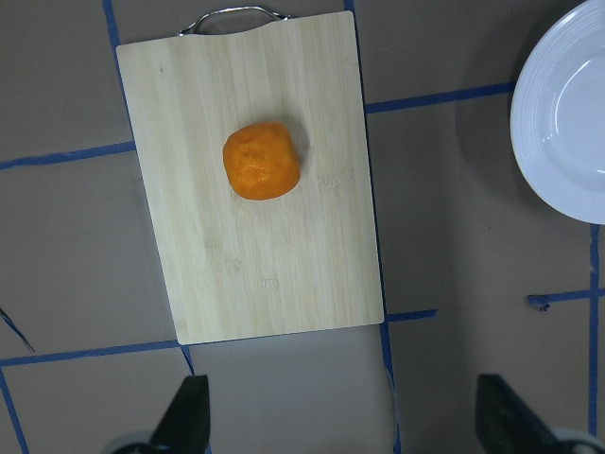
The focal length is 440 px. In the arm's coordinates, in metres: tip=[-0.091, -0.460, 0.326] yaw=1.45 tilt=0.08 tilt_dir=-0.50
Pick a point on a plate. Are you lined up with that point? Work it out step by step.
Plate: pixel (558, 111)
Spot straight below the gripper: (327, 225)
Gap right in the image: about 0.233 m
Gap up in the image: about 0.113 m
Image right, in the arm's axes = (cos(yaw), sin(yaw)) = (cos(1.45), sin(1.45)) = (0.121, 0.993)
Image up, in the arm's axes = (-sin(yaw), cos(yaw)) = (-0.993, 0.121)
Move = gap right * image right + gap up * image up = 0.233 * (0.121, 0.993) + 0.113 * (-0.993, 0.121) = (-0.084, 0.245) m
Target = tip + move = (-0.091, -0.460) + (-0.084, 0.245) = (-0.175, -0.215) m
Distance to move = sqrt((-0.084)^2 + 0.245^2) = 0.259 m
Lined up (within 0.02 m)? 0.259 >= 0.02, so no
